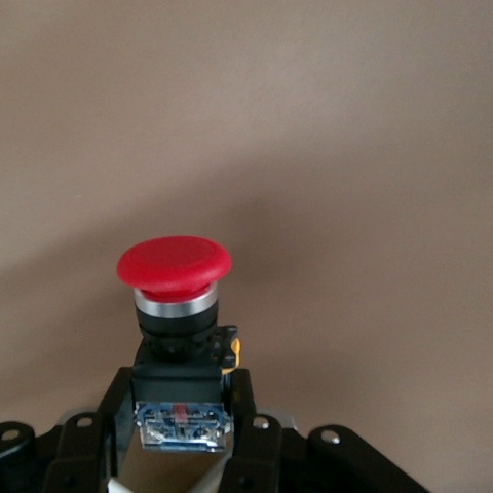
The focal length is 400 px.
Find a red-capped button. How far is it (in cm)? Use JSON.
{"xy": [174, 269], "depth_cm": 13.8}
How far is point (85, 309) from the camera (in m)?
0.446
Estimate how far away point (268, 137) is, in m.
0.378
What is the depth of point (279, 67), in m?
0.361
